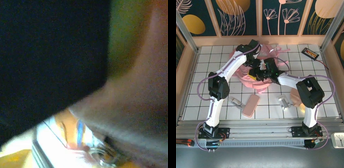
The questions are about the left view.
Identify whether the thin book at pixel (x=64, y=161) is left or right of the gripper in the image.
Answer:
right
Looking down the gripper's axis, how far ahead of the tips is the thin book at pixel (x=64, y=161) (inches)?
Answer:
9.7
